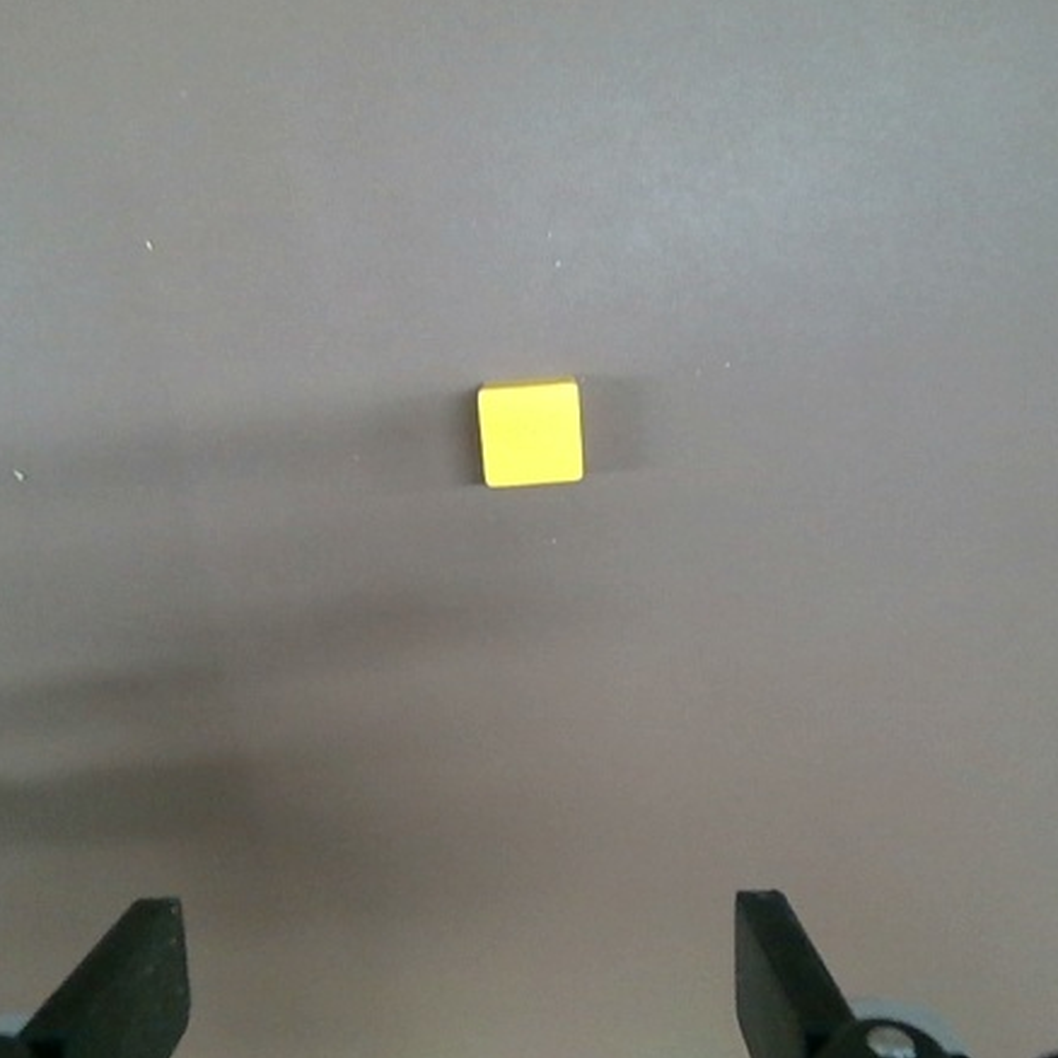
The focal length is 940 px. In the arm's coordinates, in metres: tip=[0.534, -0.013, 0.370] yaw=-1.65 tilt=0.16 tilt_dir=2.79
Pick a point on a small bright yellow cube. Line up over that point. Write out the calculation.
Small bright yellow cube: pixel (530, 419)
Spot straight below the gripper: (524, 495)
Gap right in the image ~ 0.004 m
Gap up in the image ~ 0.046 m
Image right, in the arm's axes = (cos(yaw), sin(yaw)) = (cos(-1.65), sin(-1.65)) = (-0.079, -0.997)
Image up, in the arm's axes = (-sin(yaw), cos(yaw)) = (0.997, -0.079)
Move = gap right * image right + gap up * image up = 0.004 * (-0.079, -0.997) + 0.046 * (0.997, -0.079) = (0.046, -0.008) m
New position = tip + move = (0.534, -0.013) + (0.046, -0.008) = (0.580, -0.021) m
Length of the move = sqrt(0.046**2 + (-0.008)**2) = 0.047 m
Lined up before the move (within 0.02 m)? 0.047 >= 0.02, so no
